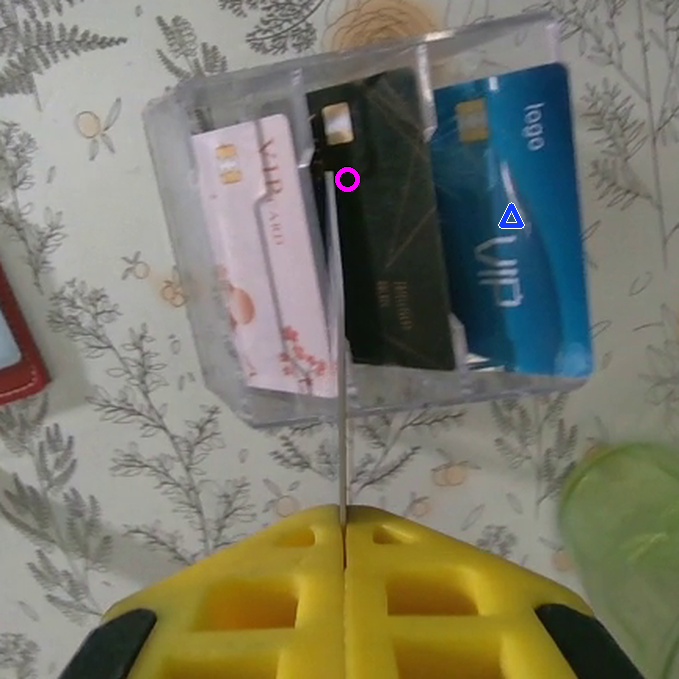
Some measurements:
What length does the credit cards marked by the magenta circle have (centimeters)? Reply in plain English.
I make the credit cards marked by the magenta circle about 8.3 cm.
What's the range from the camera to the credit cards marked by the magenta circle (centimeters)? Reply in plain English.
Around 17.9 cm.
